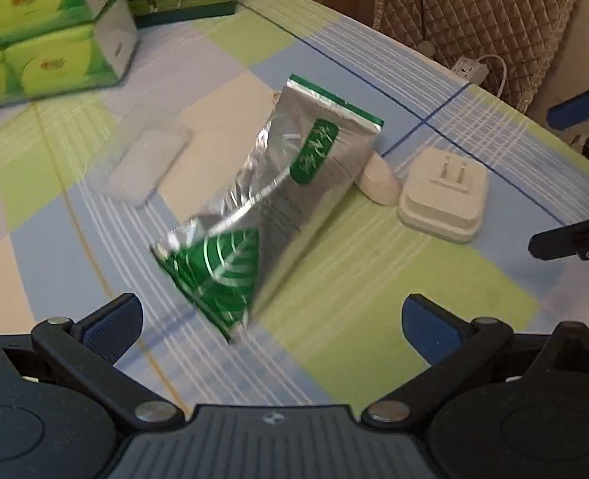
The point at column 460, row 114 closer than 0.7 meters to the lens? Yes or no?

Yes

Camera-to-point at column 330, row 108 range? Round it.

0.29 meters

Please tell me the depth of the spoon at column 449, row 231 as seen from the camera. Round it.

This photo doesn't show any spoon.

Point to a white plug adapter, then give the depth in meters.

column 444, row 195, 0.27 meters

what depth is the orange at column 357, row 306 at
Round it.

I can't spot any orange.

